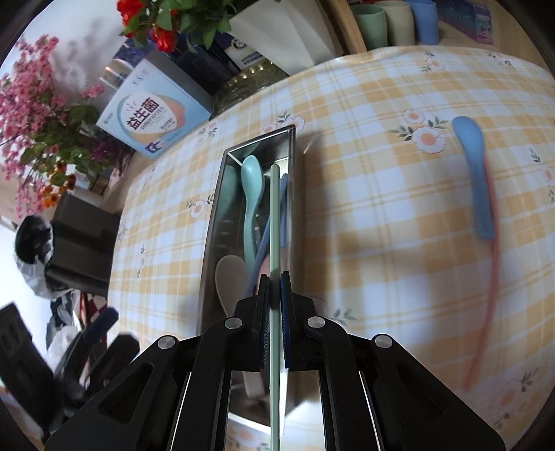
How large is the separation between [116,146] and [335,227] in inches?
38.34

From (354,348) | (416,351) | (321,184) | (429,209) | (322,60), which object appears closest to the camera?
(354,348)

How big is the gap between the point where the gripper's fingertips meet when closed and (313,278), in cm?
6.6

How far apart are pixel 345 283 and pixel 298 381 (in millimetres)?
98

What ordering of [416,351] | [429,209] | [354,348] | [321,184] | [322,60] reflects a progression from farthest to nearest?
[322,60]
[321,184]
[429,209]
[416,351]
[354,348]

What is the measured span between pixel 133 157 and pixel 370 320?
3.309 feet

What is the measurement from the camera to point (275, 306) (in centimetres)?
11.1

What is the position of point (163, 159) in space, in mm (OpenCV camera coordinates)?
(-271, -173, 457)

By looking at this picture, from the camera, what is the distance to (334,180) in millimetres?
207

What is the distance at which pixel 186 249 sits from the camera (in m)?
0.286

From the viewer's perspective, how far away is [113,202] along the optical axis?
2.383 feet

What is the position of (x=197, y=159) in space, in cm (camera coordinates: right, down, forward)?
(-13.9, -13.0, 36.0)

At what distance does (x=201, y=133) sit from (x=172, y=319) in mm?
354

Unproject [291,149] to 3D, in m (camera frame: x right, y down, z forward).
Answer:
(0.017, -0.077, 0.194)

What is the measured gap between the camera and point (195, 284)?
0.255m

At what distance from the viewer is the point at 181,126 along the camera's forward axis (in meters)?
0.477

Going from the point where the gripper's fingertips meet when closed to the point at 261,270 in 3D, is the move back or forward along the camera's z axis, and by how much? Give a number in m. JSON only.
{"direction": "forward", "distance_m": 0.062}

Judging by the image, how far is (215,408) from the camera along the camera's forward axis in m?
0.041

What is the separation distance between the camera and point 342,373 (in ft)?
0.173

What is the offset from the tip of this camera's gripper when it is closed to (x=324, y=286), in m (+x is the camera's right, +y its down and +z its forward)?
(0.043, 0.012, 0.048)

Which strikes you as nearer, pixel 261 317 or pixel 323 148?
pixel 261 317

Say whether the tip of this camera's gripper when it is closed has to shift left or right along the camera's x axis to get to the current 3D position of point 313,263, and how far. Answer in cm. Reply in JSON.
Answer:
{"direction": "right", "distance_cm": 3.4}

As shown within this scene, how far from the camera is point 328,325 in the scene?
0.076 m

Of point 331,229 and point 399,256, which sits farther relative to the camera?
point 331,229

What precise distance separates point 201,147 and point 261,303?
0.361 metres

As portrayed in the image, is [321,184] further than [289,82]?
No

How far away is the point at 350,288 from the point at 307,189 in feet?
0.358
